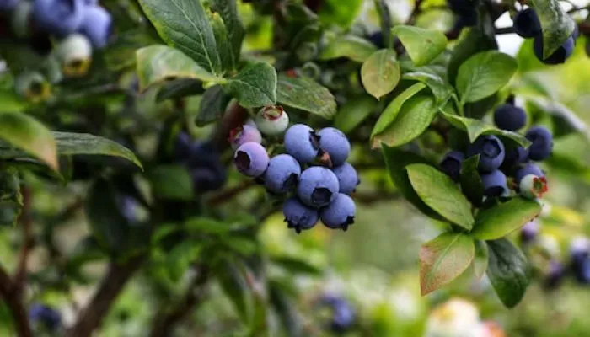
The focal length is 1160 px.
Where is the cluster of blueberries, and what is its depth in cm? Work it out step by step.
Location: (300, 168)
Edge pixels: (244, 125), (354, 216)
Size in pixels = sqrt((354 - 244)^2 + (216 - 125)^2) = 143 px
Physical size ≈ 5.4 cm
Distance = focal length * physical size / size in pixels = 1160 * 5.4 / 143 = 43.8 cm
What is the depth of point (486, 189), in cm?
46.5
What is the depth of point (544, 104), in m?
0.607
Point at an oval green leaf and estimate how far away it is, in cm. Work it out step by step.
Location: (505, 218)
Edge pixels: (471, 232), (539, 203)
Size in pixels = sqrt((539 - 471)^2 + (232 - 203)^2) = 74 px
Physical size ≈ 2.9 cm
Distance = focal length * physical size / size in pixels = 1160 * 2.9 / 74 = 45.5 cm
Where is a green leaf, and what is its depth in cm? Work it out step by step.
Location: (482, 129)
Edge pixels: (441, 114), (530, 143)
Size in pixels = sqrt((530 - 441)^2 + (143 - 114)^2) = 94 px
Physical size ≈ 3.6 cm
Distance = focal length * physical size / size in pixels = 1160 * 3.6 / 94 = 44.4 cm
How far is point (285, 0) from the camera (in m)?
0.535
